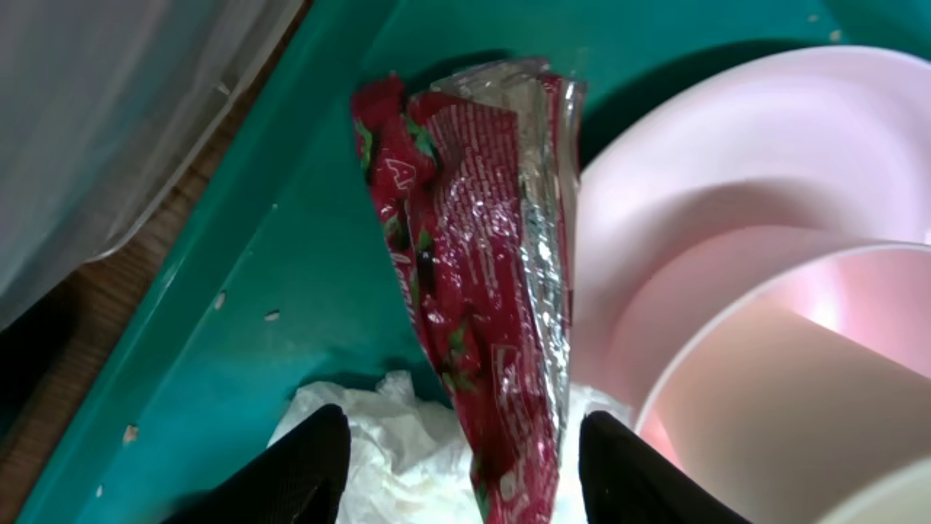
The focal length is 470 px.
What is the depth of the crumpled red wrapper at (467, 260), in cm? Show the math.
Actual size ≈ 9.7 cm
Endpoints: (467, 69), (467, 441)
Size in the image = 441 − 69 = 372 px
Depth = focal length × actual size / size in the image = 470 × 9.7 / 372 = 12.3 cm
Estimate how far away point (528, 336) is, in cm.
11.9
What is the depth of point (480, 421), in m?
0.123
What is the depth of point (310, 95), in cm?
13.5
